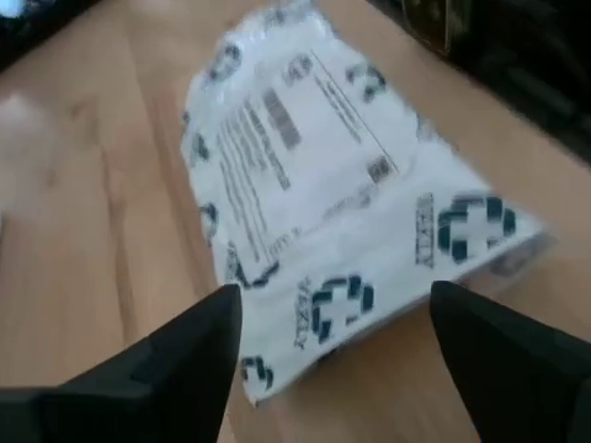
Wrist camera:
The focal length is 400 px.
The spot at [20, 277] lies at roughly 30.5 centimeters from the camera.
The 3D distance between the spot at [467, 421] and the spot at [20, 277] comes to 32.1 centimeters.
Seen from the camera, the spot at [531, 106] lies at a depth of 20.1 centimeters.
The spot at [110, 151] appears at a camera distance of 35.1 centimeters.
